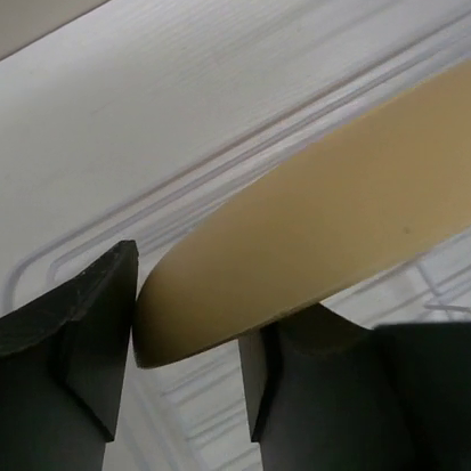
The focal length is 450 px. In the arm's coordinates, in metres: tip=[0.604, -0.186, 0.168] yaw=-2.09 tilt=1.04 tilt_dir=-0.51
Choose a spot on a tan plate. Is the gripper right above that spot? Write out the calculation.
Tan plate: at (463, 145)
Spot straight below the gripper: (181, 252)
Gap right in the picture ≈ 0.052 m
Gap up in the picture ≈ 0.015 m
Picture right, in the arm's axes = (cos(yaw), sin(yaw)) = (cos(-2.09), sin(-2.09)) = (-0.496, -0.868)
Picture up, in the arm's axes = (-sin(yaw), cos(yaw)) = (0.868, -0.496)
Move = gap right · picture right + gap up · picture up = 0.052 · (-0.496, -0.868) + 0.015 · (0.868, -0.496) = (-0.013, -0.053) m
New position = tip + move = (0.604, -0.186) + (-0.013, -0.053) = (0.591, -0.239) m
Distance to move = √((-0.013)² + (-0.053)²) = 0.055 m
Lined up (within 0.02 m)? 0.055 ≥ 0.02, so no
